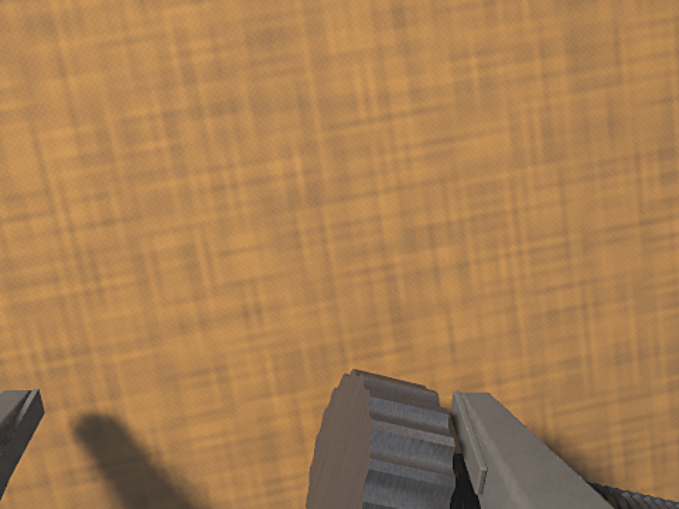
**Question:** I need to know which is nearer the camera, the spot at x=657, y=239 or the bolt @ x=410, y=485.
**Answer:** bolt @ x=410, y=485

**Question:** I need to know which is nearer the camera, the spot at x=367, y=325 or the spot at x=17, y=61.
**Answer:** spot at x=17, y=61

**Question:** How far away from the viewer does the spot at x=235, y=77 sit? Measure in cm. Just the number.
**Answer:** 11.8

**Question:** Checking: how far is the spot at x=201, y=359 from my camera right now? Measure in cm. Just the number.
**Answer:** 12.8

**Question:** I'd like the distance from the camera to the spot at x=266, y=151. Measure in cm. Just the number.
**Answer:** 12.2

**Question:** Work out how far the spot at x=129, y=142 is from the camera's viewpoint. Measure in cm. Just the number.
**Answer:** 11.7

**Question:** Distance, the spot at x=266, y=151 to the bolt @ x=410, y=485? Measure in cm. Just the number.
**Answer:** 6.9

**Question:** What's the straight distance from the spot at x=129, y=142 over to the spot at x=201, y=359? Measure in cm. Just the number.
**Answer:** 4.8

